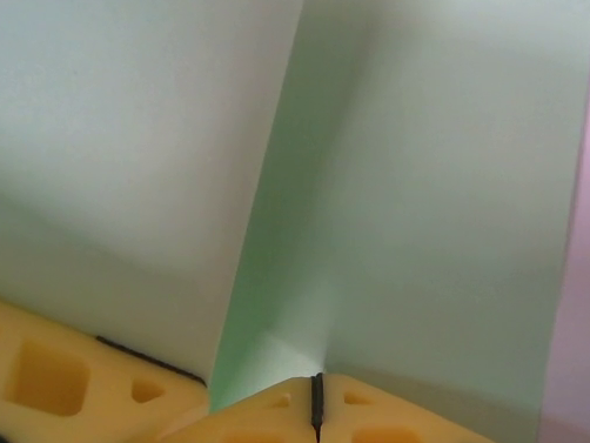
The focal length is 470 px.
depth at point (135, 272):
7.1 cm
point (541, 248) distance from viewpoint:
7.4 cm
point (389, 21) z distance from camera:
9.1 cm
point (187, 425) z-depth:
7.2 cm
